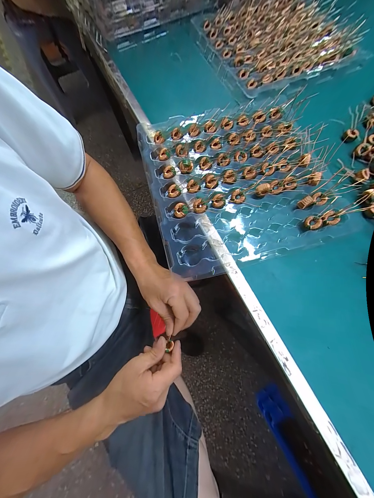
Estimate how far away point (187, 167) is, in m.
0.272
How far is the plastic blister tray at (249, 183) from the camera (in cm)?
27.3
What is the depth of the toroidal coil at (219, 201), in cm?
26.1
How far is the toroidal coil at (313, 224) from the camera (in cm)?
25.0
